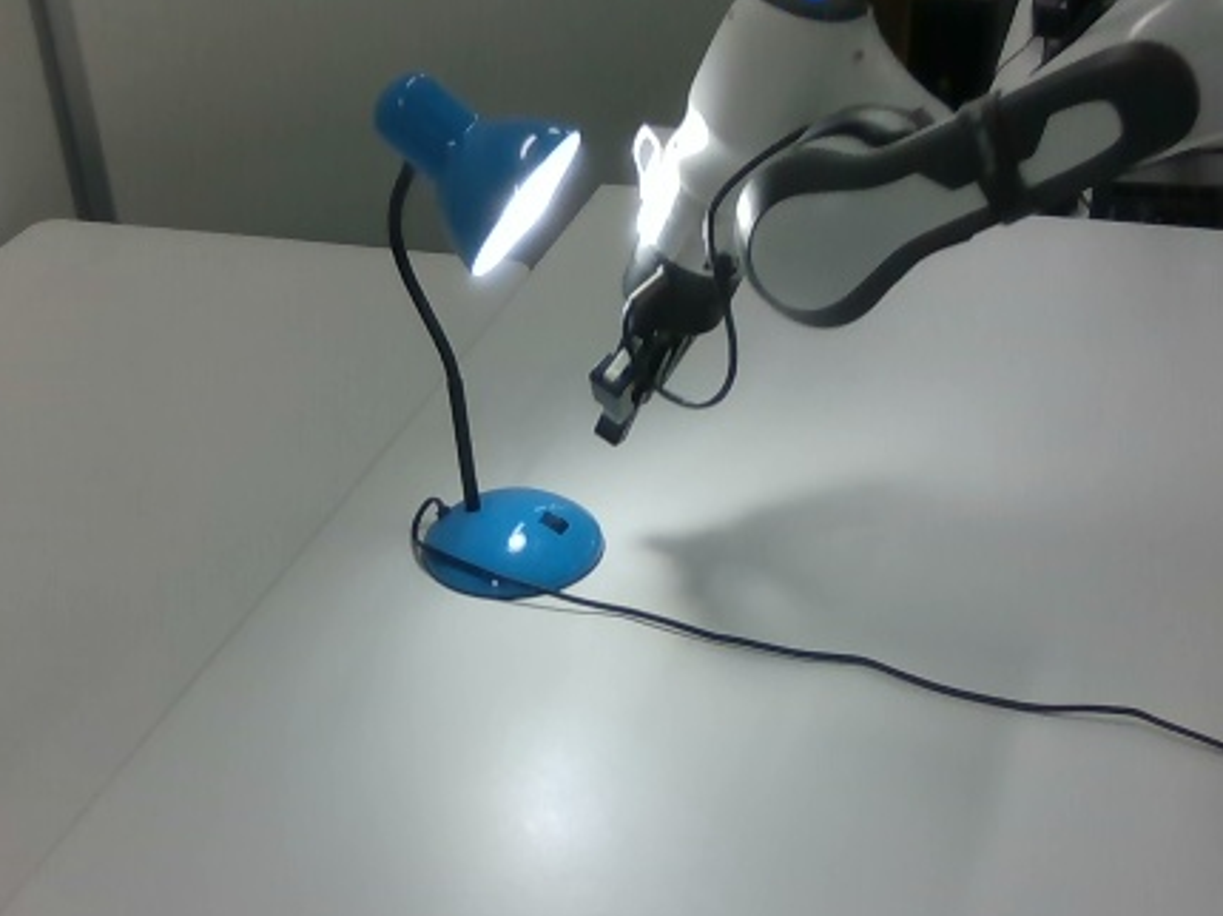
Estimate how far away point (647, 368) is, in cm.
120.2
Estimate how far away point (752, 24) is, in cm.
100.6
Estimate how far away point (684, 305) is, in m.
1.142
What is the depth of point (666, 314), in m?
1.149
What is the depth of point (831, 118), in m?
1.035
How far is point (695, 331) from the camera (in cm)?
116.2
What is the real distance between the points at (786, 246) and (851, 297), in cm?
4.8
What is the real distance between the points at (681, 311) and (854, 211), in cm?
21.2
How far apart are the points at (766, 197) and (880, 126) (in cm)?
8.9
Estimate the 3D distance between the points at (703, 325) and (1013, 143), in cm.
29.6
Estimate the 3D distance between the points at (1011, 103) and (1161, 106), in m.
0.073
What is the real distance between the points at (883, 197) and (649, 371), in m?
0.289
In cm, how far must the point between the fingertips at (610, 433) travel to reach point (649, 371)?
8.4
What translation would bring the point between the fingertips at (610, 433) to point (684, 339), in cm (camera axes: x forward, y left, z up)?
-7.2, -4.7, 5.6
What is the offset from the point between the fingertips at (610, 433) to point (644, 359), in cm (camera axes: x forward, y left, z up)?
-9.7, -1.7, 3.8
